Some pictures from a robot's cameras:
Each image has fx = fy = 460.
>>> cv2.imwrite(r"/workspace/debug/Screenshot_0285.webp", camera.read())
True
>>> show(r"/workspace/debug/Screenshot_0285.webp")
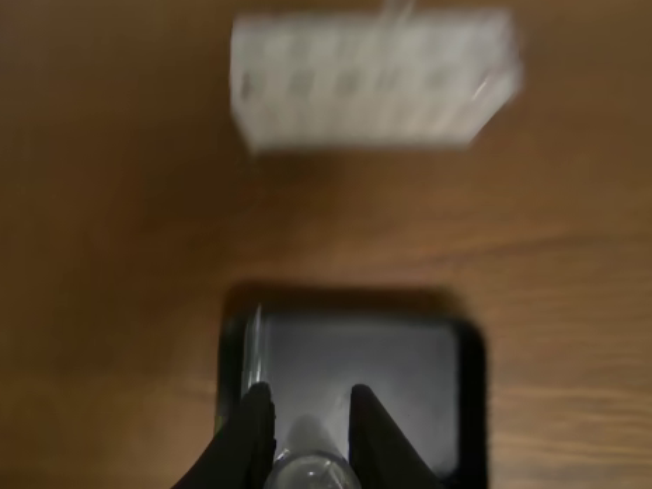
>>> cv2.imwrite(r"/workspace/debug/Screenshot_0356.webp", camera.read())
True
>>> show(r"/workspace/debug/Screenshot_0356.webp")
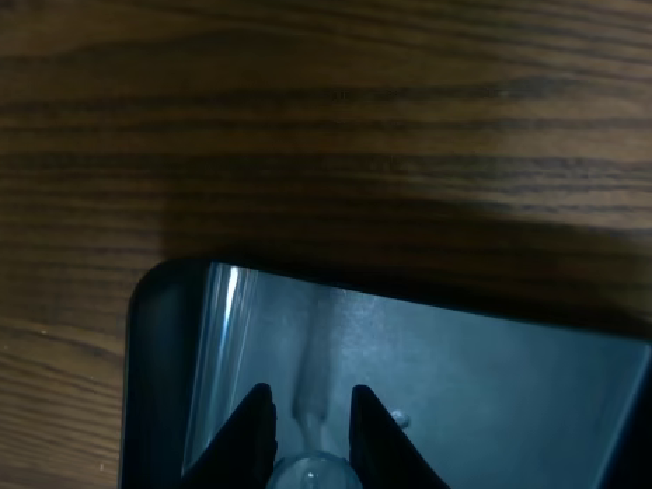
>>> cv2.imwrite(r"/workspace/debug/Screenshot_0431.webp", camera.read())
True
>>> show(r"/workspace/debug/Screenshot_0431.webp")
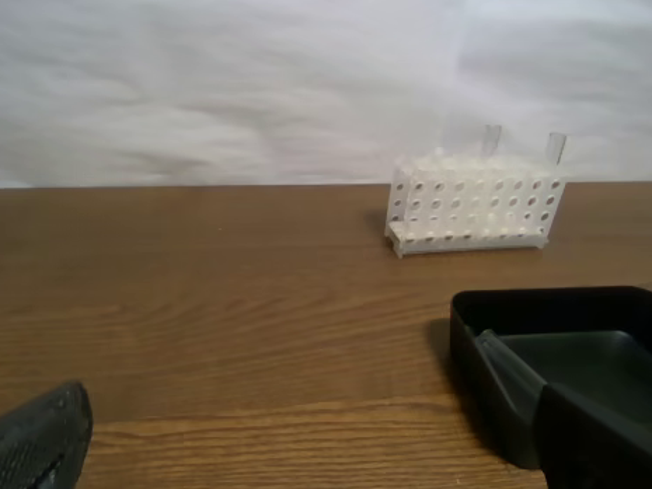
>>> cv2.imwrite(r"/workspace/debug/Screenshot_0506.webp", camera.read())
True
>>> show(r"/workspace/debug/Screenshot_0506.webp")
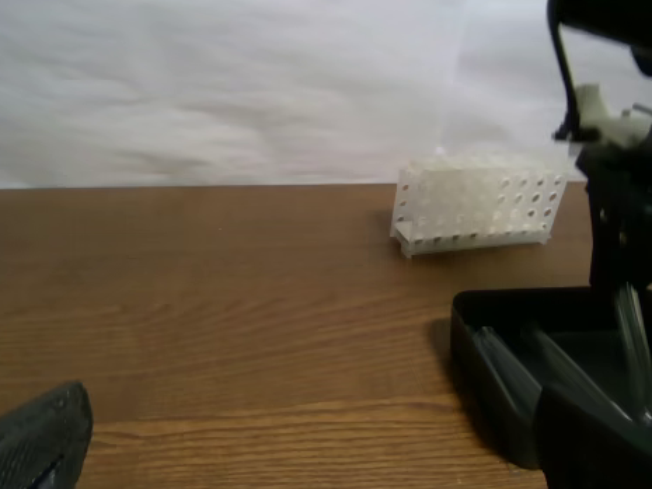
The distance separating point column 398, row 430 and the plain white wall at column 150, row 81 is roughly 47.8 cm.
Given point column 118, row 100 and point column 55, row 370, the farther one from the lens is point column 118, row 100.
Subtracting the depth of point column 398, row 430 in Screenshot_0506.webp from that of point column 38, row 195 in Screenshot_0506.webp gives 26.2 cm.
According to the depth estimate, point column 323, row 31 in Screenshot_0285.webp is 29.6 cm from the camera.
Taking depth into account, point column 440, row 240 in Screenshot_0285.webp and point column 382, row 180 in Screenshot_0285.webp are 6.8 cm apart.
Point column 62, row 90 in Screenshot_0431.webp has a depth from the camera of 52.9 cm.
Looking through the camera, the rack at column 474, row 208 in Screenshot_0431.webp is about 48.5 cm away.
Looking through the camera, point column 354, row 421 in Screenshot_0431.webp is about 30.3 cm away.
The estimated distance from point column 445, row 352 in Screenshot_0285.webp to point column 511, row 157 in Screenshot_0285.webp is 16.9 cm.
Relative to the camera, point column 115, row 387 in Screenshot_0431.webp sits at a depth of 31.2 cm.
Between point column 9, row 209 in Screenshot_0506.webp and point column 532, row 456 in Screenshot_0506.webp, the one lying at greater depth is point column 9, row 209 in Screenshot_0506.webp.
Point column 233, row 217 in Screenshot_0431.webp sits 54.1 cm from the camera.
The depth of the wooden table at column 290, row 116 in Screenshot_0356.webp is 15.4 cm.
